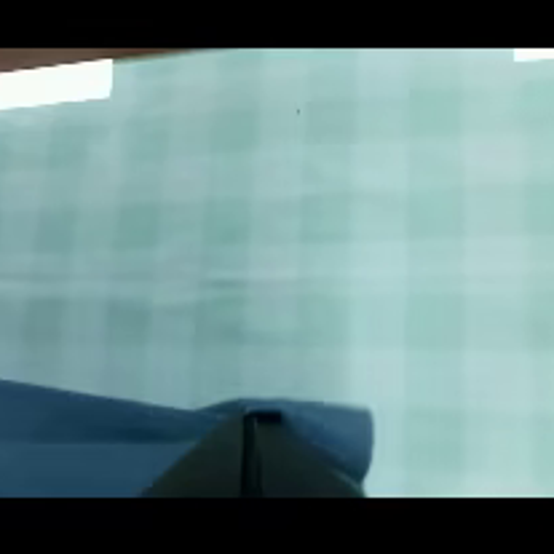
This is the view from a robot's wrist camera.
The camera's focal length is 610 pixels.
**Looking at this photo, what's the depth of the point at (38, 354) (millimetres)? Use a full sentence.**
The point at (38, 354) has a depth from the camera of 509 millimetres.

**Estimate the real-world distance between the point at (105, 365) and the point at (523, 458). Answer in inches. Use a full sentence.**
The direct distance between the point at (105, 365) and the point at (523, 458) works out to 12.4 inches.

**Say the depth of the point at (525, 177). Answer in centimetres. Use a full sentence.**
The point at (525, 177) appears at a camera distance of 44.7 centimetres.

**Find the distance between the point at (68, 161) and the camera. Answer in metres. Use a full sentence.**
From the lens, the point at (68, 161) is about 0.549 metres away.

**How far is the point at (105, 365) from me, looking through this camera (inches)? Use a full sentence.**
The z-distance from the camera to the point at (105, 365) is 19.4 inches.

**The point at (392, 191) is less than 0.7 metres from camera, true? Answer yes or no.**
Yes.

